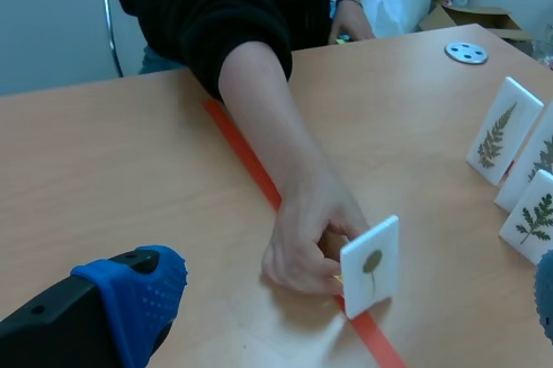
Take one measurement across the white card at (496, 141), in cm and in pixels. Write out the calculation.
Actual span ≈ 10.9 cm
Endpoints: (480, 171), (525, 90)
Span in the image = √((525 − 480)² + (171 − 90)²) = 93 px
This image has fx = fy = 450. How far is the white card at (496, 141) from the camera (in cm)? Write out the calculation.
Depth = focal length × actual span / span in the image = 450 × 10.9 / 93 = 52.7 cm
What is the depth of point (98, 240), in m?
0.414
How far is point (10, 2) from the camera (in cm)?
84.9
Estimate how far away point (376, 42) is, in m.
0.763
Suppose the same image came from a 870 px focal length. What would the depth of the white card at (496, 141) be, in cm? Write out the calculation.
Depth = focal length × actual span / span in the image = 870 × 10.9 / 93 = 102.0 cm
